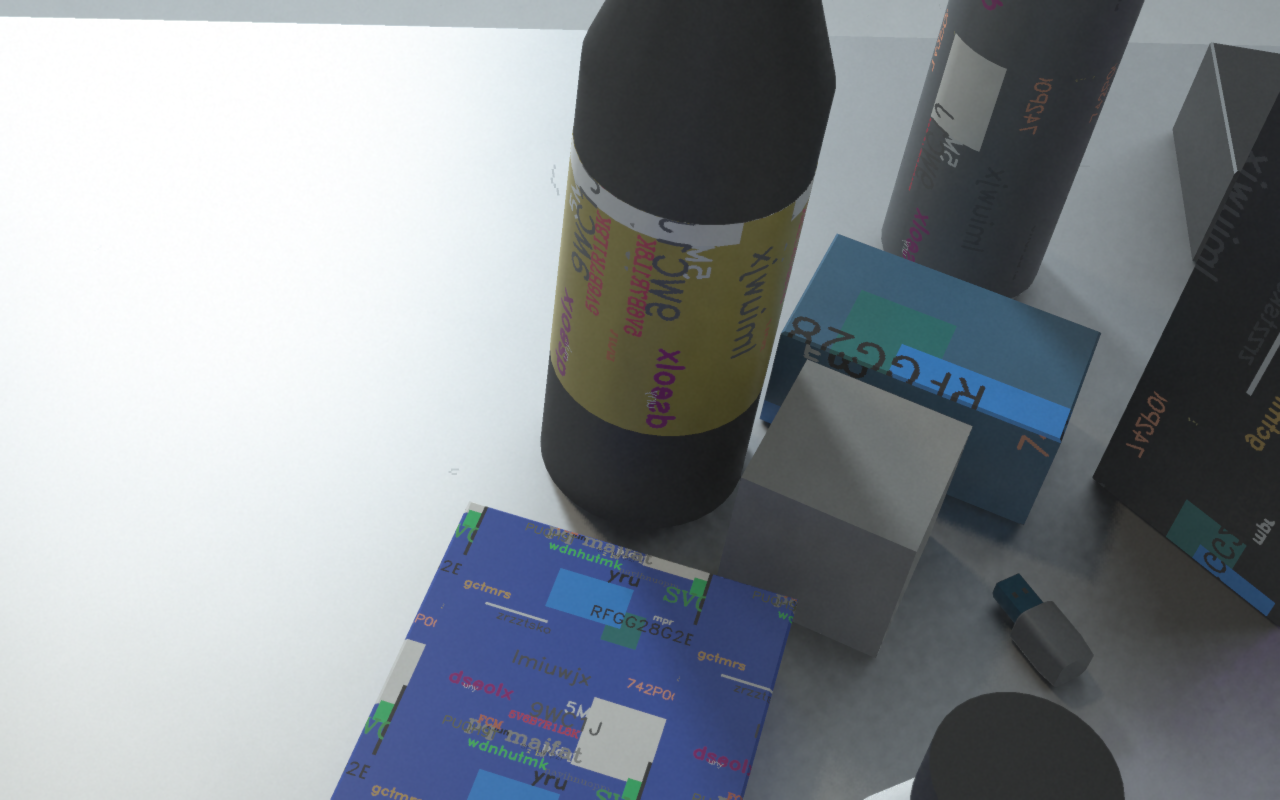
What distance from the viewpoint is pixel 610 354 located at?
0.433 metres

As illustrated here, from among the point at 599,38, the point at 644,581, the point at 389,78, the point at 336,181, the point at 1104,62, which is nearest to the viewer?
the point at 599,38

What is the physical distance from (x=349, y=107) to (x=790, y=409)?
221mm

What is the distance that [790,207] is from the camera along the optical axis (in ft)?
1.323

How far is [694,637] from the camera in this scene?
16.34 inches

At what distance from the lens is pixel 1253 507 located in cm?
46.7

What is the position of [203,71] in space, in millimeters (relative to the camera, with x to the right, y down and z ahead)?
(-151, -114, 591)

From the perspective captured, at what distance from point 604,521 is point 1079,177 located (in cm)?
23.8

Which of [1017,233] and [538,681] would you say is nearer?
[538,681]

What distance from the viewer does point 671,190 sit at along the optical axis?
388 millimetres

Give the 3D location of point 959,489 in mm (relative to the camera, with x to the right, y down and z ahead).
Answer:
(93, 26, 495)

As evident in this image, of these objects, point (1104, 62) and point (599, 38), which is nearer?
point (599, 38)

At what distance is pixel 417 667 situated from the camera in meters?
0.401

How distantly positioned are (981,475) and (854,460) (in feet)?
0.208

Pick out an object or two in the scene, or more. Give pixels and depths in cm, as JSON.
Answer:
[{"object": "cube", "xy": [842, 503], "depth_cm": 43.1}, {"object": "box", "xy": [944, 363], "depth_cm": 48.2}]

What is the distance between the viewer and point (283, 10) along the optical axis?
2.159 metres

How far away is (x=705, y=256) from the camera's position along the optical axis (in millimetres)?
402

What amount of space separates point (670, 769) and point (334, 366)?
0.588ft
